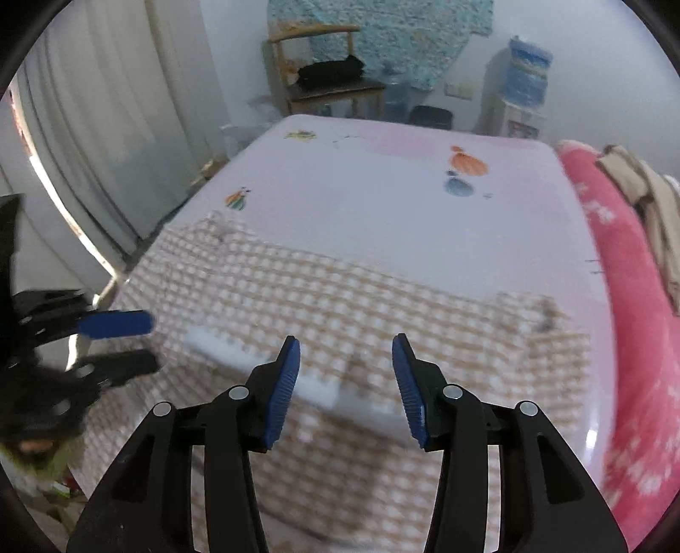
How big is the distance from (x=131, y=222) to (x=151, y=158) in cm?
32.9

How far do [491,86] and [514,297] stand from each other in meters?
1.632

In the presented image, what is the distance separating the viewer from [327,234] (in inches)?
10.24

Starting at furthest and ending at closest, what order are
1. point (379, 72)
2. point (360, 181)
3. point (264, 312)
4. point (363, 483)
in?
point (379, 72) > point (360, 181) > point (264, 312) > point (363, 483)

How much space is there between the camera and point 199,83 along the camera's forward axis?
0.894 meters

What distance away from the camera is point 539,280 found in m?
0.199

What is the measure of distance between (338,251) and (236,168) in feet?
0.897

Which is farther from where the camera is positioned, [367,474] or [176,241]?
[176,241]

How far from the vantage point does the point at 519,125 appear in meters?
1.018

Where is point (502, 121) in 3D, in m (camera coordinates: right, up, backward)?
(0.857, 0.881, -1.050)

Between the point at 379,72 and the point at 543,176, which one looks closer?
the point at 543,176

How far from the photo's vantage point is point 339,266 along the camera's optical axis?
0.636 feet

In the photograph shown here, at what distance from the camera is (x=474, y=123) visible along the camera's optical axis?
128.9 centimetres

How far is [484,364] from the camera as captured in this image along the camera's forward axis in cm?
14.2

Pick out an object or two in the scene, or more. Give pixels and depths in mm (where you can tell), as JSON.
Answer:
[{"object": "black bag", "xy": [332, 70], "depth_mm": 850}, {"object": "water dispenser", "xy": [525, 81]}]

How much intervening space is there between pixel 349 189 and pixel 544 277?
0.796 feet

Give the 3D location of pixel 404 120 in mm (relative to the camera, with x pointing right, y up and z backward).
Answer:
(344, 963, -1333)

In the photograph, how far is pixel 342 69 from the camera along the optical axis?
0.861m
